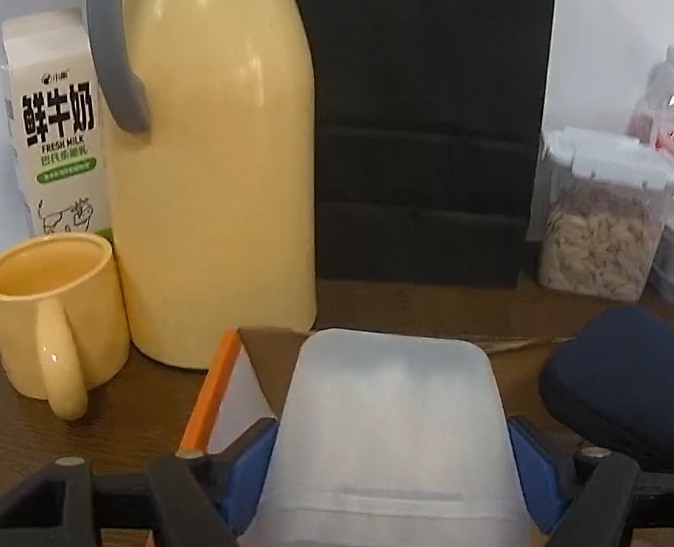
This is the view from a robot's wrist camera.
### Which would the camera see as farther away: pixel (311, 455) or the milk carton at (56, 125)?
The milk carton at (56, 125)

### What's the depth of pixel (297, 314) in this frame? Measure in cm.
37.6 centimetres

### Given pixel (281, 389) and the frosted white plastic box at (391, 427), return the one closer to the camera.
The frosted white plastic box at (391, 427)

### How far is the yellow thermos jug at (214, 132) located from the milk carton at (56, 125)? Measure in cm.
17.7 centimetres

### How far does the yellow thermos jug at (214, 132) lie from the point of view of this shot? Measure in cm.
29.1 centimetres

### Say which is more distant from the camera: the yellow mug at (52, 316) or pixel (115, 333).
Pixel (115, 333)

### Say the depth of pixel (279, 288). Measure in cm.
35.3 centimetres

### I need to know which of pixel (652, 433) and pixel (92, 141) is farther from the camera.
Pixel (92, 141)

